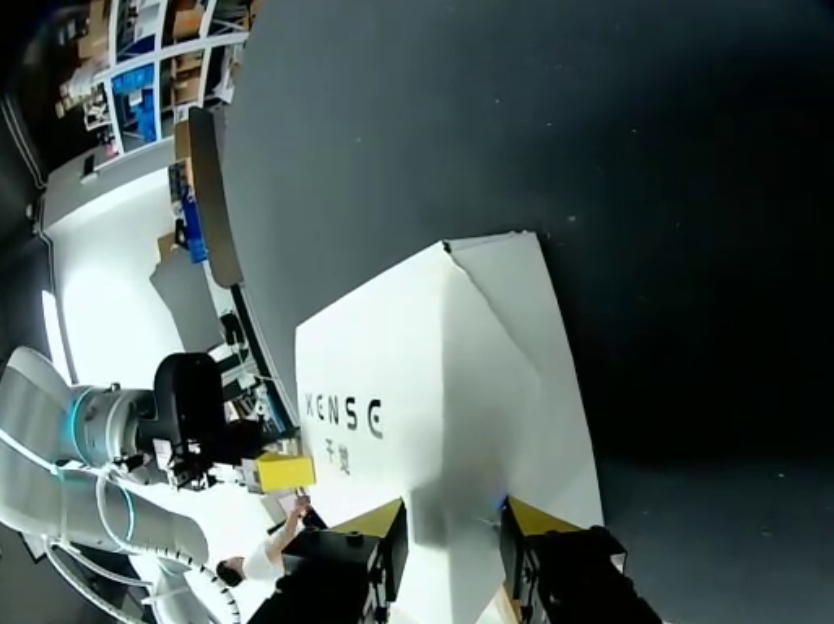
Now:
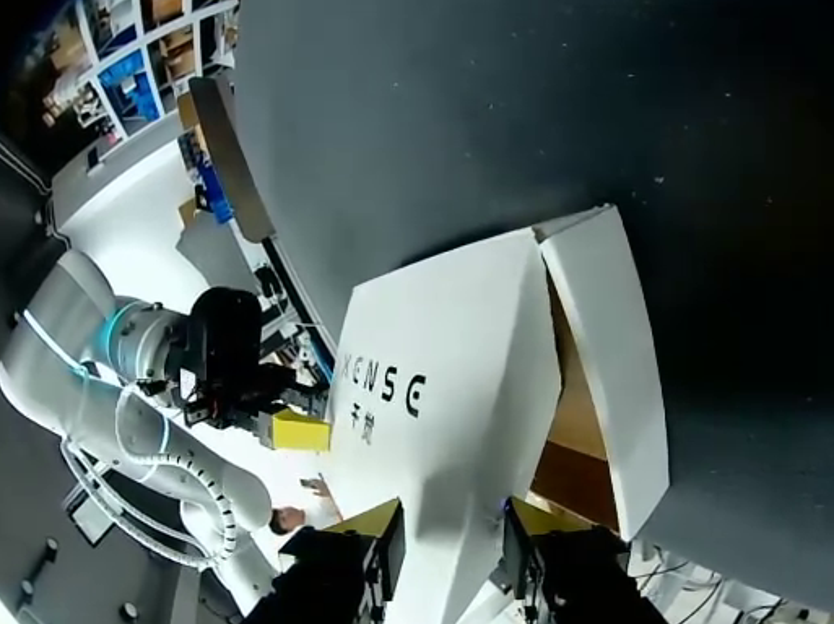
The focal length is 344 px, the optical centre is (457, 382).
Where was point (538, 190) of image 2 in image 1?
[469, 238]
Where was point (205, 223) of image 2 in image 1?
[180, 260]
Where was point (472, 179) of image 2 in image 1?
[414, 230]
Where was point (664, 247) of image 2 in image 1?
[578, 283]
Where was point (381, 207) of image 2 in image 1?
[337, 256]
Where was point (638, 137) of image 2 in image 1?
[555, 180]
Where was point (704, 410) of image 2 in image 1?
[629, 444]
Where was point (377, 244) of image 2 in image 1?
[331, 294]
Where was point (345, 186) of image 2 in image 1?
[308, 234]
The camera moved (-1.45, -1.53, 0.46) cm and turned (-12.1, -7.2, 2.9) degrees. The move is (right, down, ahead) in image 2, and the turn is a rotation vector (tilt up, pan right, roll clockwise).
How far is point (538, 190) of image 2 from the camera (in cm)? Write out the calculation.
In image 1: (469, 238)
Lens distortion: too large to triangulate
Depth by eye ≈ 12.0 cm
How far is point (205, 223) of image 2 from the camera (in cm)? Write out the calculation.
In image 1: (180, 260)
Lens distortion: too large to triangulate
Depth by eye ≈ 212.5 cm
